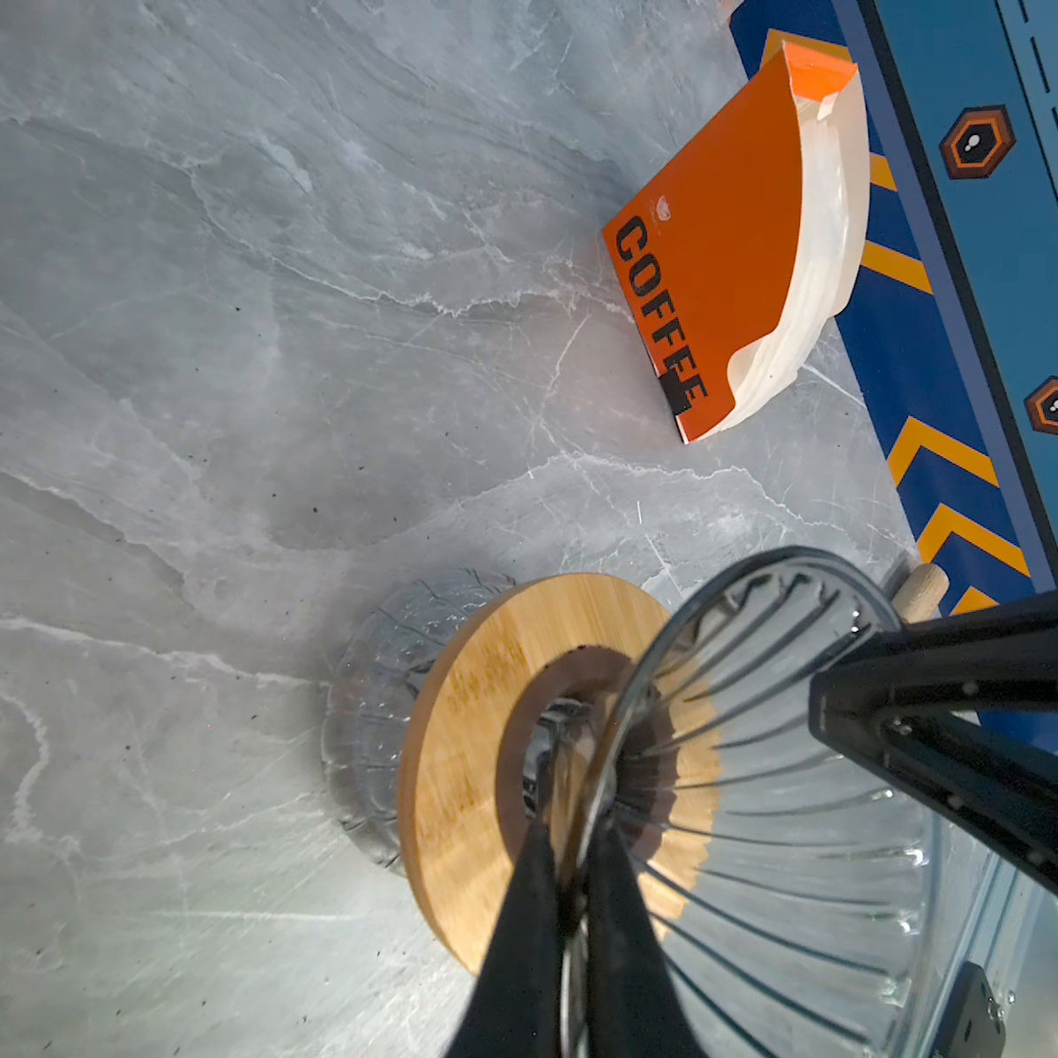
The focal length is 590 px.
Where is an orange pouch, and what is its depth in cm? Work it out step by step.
Location: (718, 257)
Edge pixels: (670, 161), (840, 311)
Apparent size = √((840 − 670)² + (311 − 161)²) = 227 px
Physical size ≈ 10.9 cm
Distance = focal length × physical size / apparent size = 590 × 10.9 / 227 = 28.3 cm
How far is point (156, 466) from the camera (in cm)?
20.2
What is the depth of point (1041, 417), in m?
0.473
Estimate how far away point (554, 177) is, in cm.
32.6
